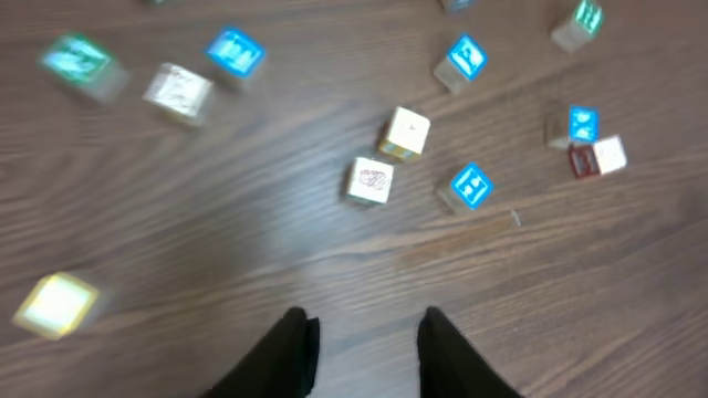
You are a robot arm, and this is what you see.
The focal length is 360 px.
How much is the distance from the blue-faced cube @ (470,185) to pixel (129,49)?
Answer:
~0.293 m.
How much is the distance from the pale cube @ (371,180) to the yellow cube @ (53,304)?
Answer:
~0.225 m.
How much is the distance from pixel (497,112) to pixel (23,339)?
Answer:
~0.421 m.
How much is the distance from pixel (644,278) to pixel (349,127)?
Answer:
~0.344 m.
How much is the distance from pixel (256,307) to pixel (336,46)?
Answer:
~0.231 m.
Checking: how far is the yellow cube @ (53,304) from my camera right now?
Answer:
~0.224 m.
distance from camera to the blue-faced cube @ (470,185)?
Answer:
~0.300 m.
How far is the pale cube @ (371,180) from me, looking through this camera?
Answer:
~0.281 m.
